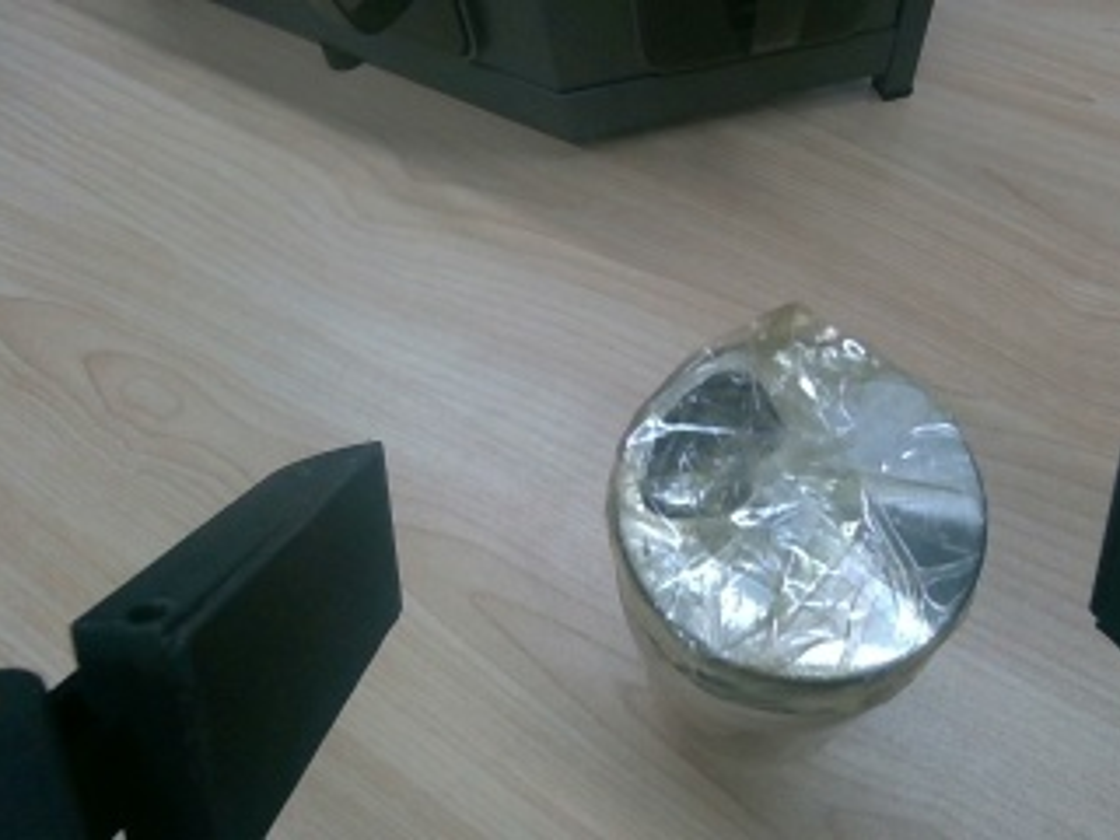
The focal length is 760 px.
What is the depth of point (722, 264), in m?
0.262
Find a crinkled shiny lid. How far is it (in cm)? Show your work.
Position in the image: (792, 526)
Edges: (698, 358), (900, 661)
Size in pixels = sqrt((900 - 698)^2 + (661 - 358)^2) = 364 px
Actual size: about 5.0 cm
Distance from the camera = focal length * actual size / size in pixels = 760 * 5.0 / 364 = 10.4 cm
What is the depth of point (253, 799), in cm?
6.5
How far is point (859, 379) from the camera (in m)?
0.113
